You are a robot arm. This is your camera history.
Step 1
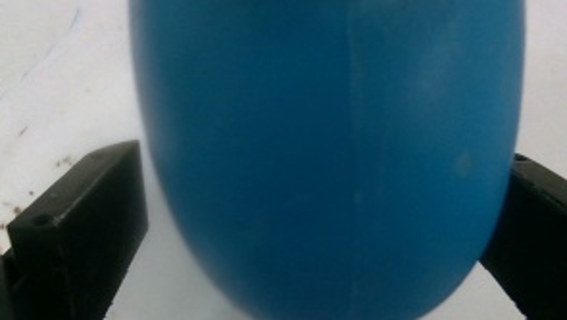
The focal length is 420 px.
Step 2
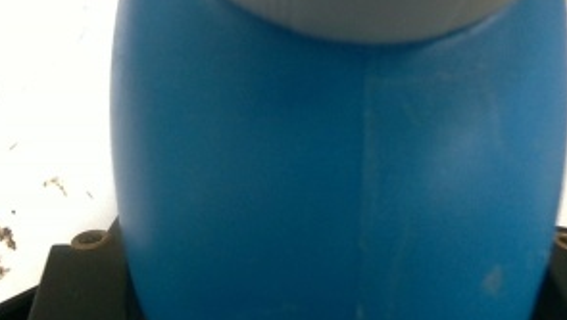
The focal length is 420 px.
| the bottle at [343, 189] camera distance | 5.6 cm |
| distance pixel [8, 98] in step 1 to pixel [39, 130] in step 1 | 2.9 cm |
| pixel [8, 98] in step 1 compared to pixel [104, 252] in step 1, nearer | pixel [104, 252] in step 1 |
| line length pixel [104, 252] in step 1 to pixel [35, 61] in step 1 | 19.8 cm |
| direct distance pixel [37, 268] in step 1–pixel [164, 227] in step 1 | 14.1 cm |
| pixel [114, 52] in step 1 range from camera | 23.3 cm |
